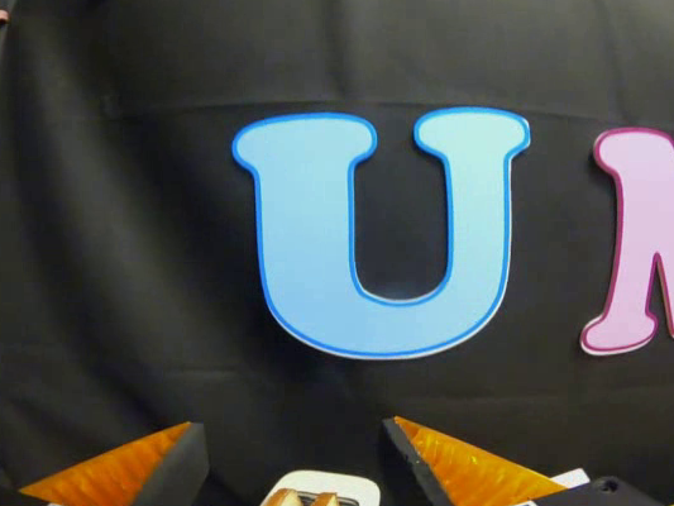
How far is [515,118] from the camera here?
15.49 inches

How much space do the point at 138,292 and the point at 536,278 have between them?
1.584ft

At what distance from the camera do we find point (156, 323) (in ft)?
1.562

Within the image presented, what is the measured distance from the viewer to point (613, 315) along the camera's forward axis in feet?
1.314

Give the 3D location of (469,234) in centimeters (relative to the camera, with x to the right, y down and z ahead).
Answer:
(14.3, -2.1, 41.7)

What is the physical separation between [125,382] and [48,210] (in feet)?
0.998

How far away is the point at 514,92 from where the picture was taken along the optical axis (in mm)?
393

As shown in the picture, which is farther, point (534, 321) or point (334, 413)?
point (334, 413)

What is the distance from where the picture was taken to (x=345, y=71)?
41.5 centimetres

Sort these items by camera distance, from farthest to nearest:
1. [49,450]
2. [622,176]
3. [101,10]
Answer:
[49,450], [101,10], [622,176]

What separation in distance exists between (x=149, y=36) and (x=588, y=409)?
80.8 centimetres

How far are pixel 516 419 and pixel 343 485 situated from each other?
0.229 metres

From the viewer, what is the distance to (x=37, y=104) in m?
0.449

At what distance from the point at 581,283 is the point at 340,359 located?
0.298 metres

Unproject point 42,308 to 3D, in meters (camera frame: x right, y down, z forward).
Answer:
(-0.437, 0.100, 0.485)

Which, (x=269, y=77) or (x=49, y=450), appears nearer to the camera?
(x=269, y=77)

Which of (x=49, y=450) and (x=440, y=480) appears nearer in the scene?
(x=440, y=480)

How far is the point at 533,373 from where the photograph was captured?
1.391 ft

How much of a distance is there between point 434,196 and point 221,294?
0.275 meters

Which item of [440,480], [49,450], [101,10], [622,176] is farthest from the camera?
[49,450]

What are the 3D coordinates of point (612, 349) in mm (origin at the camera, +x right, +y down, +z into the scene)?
(345, 136, 403)

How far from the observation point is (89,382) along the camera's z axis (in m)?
0.498

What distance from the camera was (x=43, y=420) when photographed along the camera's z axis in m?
0.492
